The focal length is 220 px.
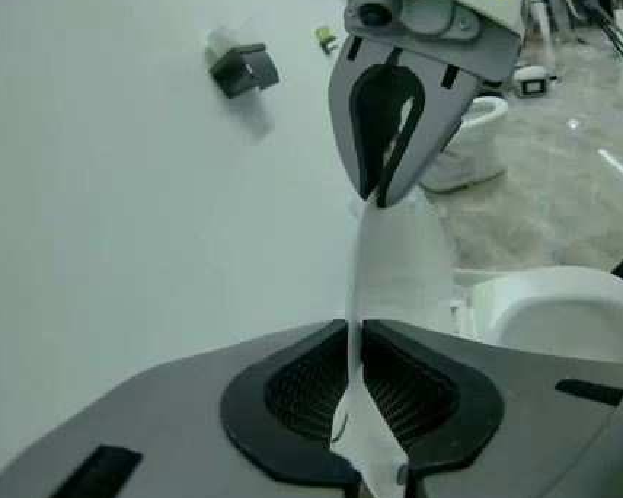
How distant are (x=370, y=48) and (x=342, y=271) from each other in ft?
2.67

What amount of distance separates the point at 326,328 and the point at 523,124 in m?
2.10

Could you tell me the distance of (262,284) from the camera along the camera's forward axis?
1.832ft

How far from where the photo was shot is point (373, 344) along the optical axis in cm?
10.1

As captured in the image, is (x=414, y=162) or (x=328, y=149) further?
(x=328, y=149)

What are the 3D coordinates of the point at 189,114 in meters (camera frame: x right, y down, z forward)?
(-0.301, -0.303, 0.441)

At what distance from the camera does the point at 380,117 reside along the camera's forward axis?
143 mm

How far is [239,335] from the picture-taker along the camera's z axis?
1.578 ft

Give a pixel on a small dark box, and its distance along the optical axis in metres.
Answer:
[243, 69], 0.477 metres

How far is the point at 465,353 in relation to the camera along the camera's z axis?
0.07 metres

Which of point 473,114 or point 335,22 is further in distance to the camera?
point 335,22

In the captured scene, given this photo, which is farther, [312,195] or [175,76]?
[312,195]

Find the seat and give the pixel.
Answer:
[565, 315]

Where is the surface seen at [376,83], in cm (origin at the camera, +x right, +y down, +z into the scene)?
(4.2, -11.5, 12.2)

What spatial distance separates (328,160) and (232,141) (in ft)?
1.72

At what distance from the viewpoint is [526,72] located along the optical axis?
112.6cm

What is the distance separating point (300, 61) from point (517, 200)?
1.39 m

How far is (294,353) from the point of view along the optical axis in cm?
8.3

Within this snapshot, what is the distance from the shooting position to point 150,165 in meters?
0.37
